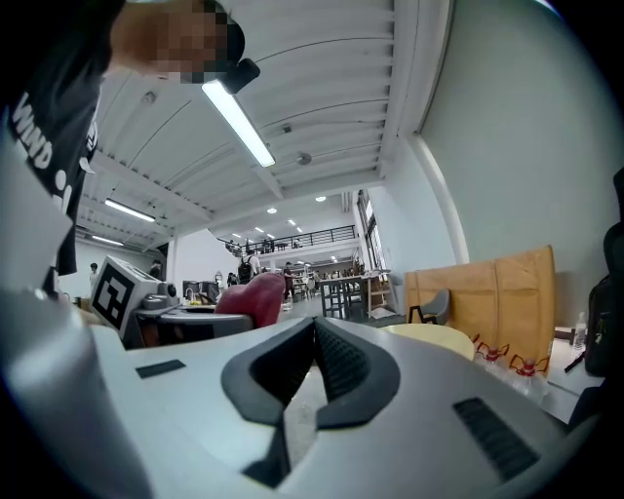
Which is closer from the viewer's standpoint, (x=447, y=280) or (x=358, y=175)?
(x=447, y=280)

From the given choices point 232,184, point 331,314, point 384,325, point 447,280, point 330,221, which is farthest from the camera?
point 330,221

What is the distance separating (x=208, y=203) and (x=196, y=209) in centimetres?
31.1

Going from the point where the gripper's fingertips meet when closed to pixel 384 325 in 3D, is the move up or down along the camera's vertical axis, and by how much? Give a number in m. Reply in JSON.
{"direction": "down", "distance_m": 1.267}

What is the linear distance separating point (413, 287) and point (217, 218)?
4.134m

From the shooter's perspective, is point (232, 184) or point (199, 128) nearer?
point (199, 128)

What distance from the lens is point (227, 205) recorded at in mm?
3056

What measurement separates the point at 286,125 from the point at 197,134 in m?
1.156

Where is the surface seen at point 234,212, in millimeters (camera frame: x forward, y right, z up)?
(3014, -1780, 704)

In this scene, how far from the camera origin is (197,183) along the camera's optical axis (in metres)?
2.153

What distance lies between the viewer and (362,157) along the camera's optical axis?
220.1 centimetres

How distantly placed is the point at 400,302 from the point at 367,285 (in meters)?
0.724

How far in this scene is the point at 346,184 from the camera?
2.566 metres

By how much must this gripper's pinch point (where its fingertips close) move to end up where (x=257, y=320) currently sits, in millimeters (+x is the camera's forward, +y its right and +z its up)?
(47, -58, -35)

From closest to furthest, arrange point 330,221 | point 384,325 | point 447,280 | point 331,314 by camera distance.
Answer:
point 447,280, point 384,325, point 331,314, point 330,221

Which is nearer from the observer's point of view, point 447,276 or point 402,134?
point 447,276

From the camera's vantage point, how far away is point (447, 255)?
1.144 metres

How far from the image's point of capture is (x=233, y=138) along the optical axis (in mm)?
1432

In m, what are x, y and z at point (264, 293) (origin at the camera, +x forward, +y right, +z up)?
(0.170, -0.060, -0.061)

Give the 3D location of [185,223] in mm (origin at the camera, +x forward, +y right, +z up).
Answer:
(3333, -3608, 581)

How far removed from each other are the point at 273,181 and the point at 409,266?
269.8cm

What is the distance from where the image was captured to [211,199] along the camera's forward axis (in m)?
2.691

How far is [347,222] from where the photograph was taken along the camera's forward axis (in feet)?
15.629

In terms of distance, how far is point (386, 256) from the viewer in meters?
3.268

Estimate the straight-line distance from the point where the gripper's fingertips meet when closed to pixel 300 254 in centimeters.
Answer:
480.7

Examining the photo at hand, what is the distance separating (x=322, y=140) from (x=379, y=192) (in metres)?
1.792

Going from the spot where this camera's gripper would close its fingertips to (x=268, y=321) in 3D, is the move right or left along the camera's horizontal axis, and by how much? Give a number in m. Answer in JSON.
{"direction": "left", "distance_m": 0.047}
